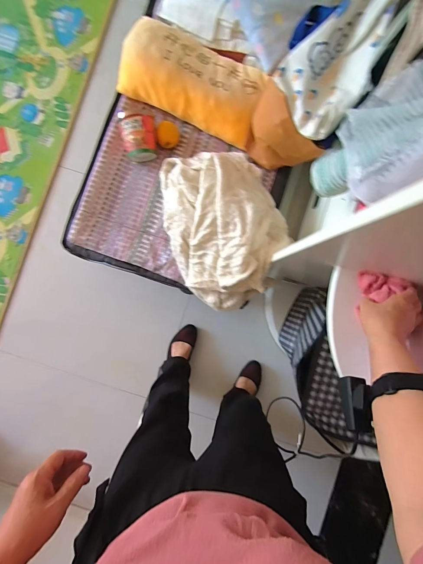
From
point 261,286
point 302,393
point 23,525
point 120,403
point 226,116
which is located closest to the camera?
point 23,525

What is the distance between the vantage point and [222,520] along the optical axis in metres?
0.29

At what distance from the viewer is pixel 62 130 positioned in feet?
3.80

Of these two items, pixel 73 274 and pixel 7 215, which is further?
pixel 73 274

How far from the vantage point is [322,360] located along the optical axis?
0.65 m

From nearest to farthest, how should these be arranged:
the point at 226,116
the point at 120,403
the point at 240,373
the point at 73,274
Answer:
the point at 226,116, the point at 240,373, the point at 73,274, the point at 120,403

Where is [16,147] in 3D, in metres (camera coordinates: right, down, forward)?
(-0.806, -0.556, 1.162)

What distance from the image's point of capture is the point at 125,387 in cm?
149.7

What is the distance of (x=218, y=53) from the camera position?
88.6 cm

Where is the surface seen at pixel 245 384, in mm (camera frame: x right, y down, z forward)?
(133, 400, 1099)

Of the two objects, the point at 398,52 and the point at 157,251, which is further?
the point at 157,251

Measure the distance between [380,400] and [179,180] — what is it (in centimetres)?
66.5

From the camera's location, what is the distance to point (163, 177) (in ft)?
2.76

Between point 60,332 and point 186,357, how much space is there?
2.203 feet

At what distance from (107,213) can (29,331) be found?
727 mm

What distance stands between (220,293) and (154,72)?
2.189 ft

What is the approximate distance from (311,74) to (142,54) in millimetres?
495

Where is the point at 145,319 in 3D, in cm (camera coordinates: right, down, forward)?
(-36.4, 20.5, 156.0)

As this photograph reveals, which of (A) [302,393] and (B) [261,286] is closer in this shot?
(A) [302,393]

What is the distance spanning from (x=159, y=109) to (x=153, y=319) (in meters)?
1.02

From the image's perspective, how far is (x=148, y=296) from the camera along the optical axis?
5.062 ft

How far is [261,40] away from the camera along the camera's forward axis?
80.5cm

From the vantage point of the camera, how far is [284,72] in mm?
630
